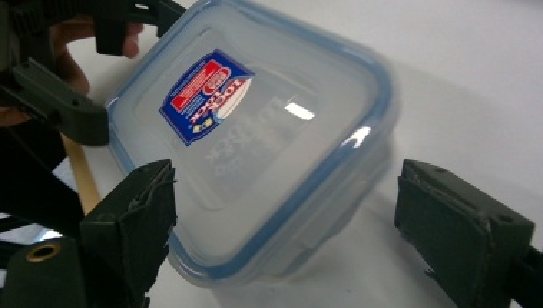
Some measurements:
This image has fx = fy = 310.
Prompt: In the actual world, pixel (335, 179) is how far from pixel (466, 168)? Roughly is fine. Reply in plain English.
Response: approx 67 millimeters

Prompt: From the camera, how far is pixel (466, 168)? Roughly is fine. Reply in plain English.
Response: It's roughly 121 millimeters from the lens.

Prompt: Roughly how far is pixel (89, 52) from pixel (36, 115) in the actual scene? Roughly is fine. Reply in plain English.
Response: I get 223 millimeters.

